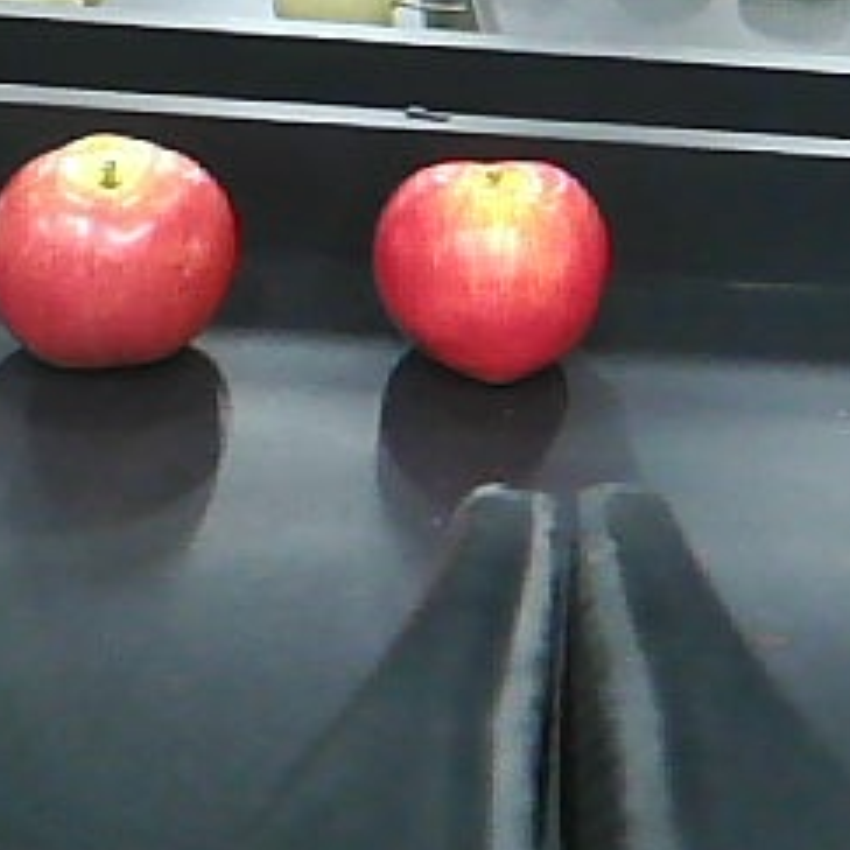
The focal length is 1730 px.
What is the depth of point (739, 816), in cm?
7.7
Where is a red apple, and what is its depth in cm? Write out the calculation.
Pixel: (106, 243)
Edge pixels: (110, 134), (110, 365)
Span in pixels = 365 - 134 = 231 px
True span ≈ 9.7 cm
Depth = focal length * true span / span in pixels = 1730 * 9.7 / 231 = 72.6 cm
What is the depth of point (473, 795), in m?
0.078
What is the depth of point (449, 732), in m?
0.084
